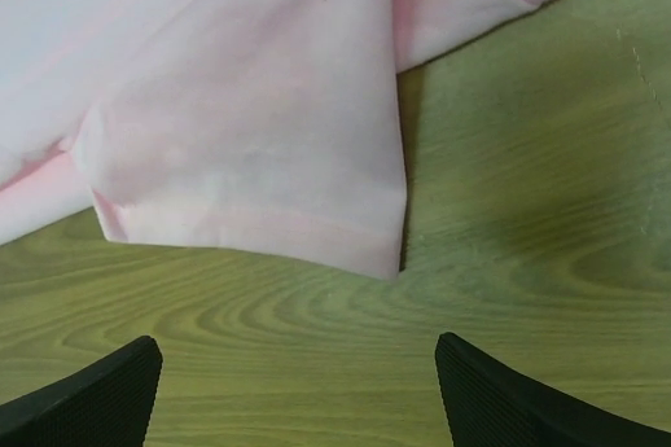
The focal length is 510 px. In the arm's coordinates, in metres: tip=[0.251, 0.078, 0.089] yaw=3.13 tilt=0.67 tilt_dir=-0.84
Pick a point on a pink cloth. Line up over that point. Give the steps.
Pink cloth: pixel (211, 104)
Spot straight below the gripper: (378, 272)
Offset right in the image ≈ -0.063 m
Offset up in the image ≈ 0.062 m
Image right, in the arm's axes = (cos(yaw), sin(yaw)) = (cos(3.13), sin(3.13)) = (-1.000, 0.012)
Image up, in the arm's axes = (-sin(yaw), cos(yaw)) = (-0.012, -1.000)
Move = offset right · image right + offset up · image up = -0.063 · (-1.000, 0.012) + 0.062 · (-0.012, -1.000) = (0.062, -0.063) m
New position = tip + move = (0.251, 0.078) + (0.062, -0.063) = (0.313, 0.015) m
Length of the move = √(0.062² + (-0.063)²) = 0.088 m
Lined up to begin with (within 0.02 m)? 0.088 ≥ 0.02, so no
